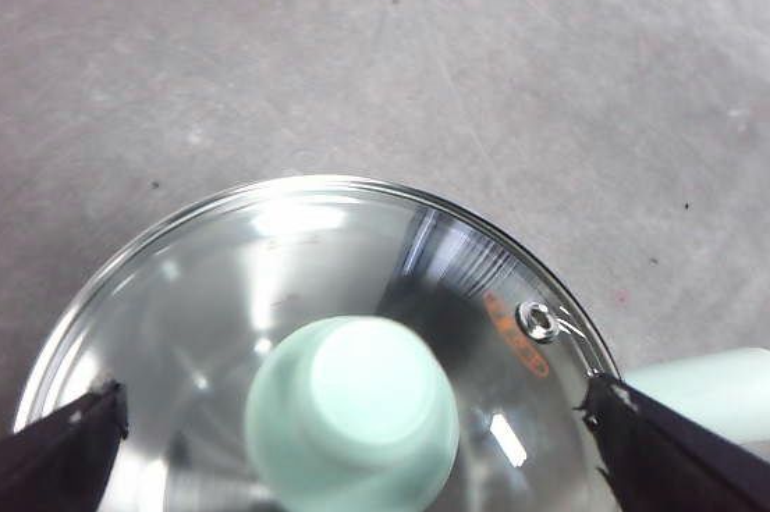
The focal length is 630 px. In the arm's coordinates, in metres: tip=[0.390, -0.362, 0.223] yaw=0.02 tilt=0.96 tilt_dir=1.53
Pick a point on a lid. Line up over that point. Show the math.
Lid: at (185, 313)
Spot straight below the gripper: (363, 399)
Gap right in the picture ≈ -0.045 m
Gap up in the picture ≈ 0.038 m
Picture right, in the arm's axes = (cos(yaw), sin(yaw)) = (cos(0.02), sin(0.02)) = (1.000, 0.020)
Picture up, in the arm's axes = (-sin(yaw), cos(yaw)) = (-0.020, 1.000)
Move = gap right × picture right + gap up × picture up = -0.045 × (1.000, 0.020) + 0.038 × (-0.020, 1.000) = (-0.046, 0.037) m
Goal = tip + move = (0.390, -0.362) + (-0.046, 0.037) = (0.344, -0.325) m
Length of the move = √((-0.046)² + 0.037²) = 0.059 m
Lined up before the move (within 0.02 m)? 0.059 ≥ 0.02, so no
